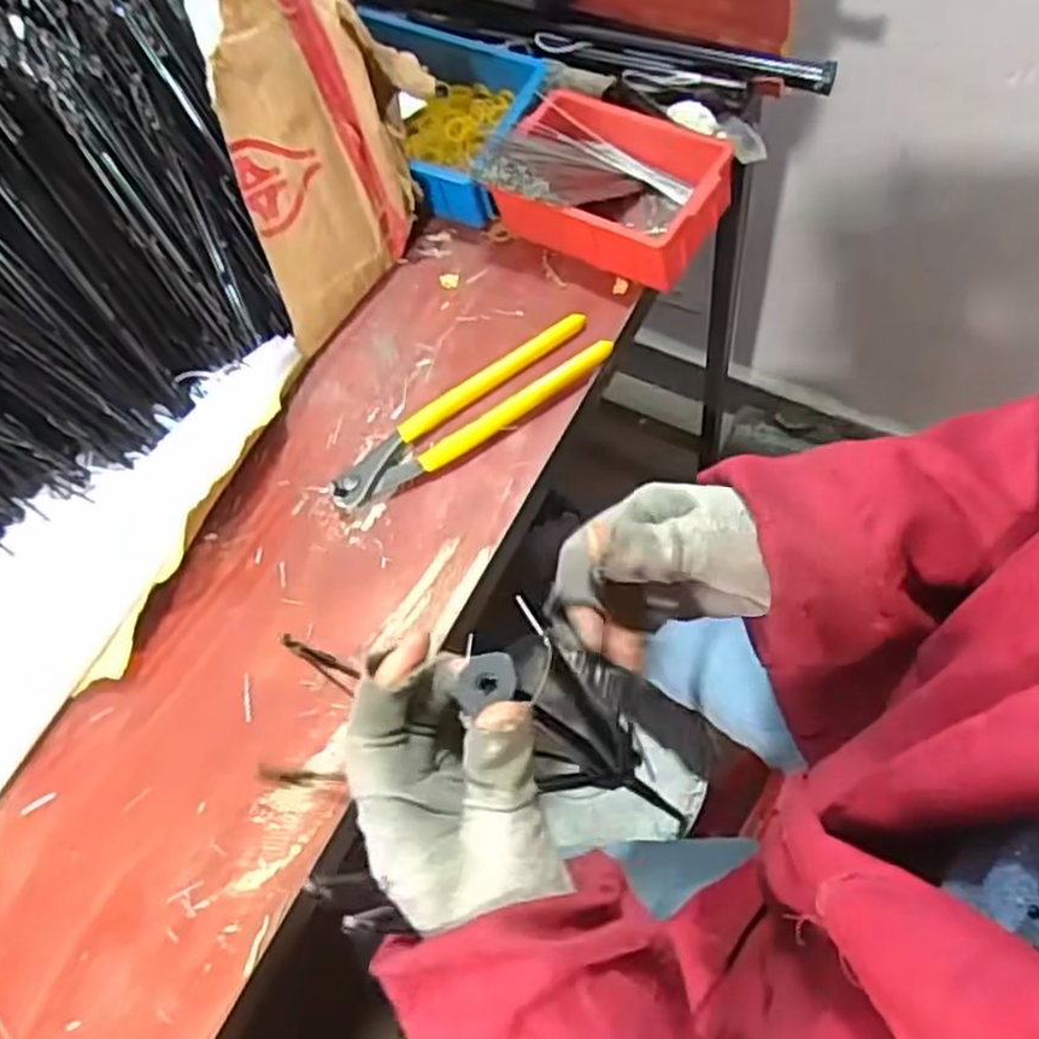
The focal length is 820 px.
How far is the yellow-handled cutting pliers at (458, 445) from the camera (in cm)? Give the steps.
Opposite edges: (339, 507), (598, 340)
Physical size parallel to the image plane ~ 19.7 cm
Size in pixels = sqrt((598 - 339)**2 + (507 - 340)**2) = 308 px
Depth = focal length * physical size / size in pixels = 820 * 19.7 / 308 = 52.4 cm
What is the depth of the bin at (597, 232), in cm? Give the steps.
Opposite edges: (509, 134), (721, 218)
Physical size parallel to the image plane ~ 15.3 cm
Size in pixels = sqrt((721 - 509)**2 + (218 - 134)**2) = 228 px
Depth = focal length * physical size / size in pixels = 820 * 15.3 / 228 = 55.0 cm
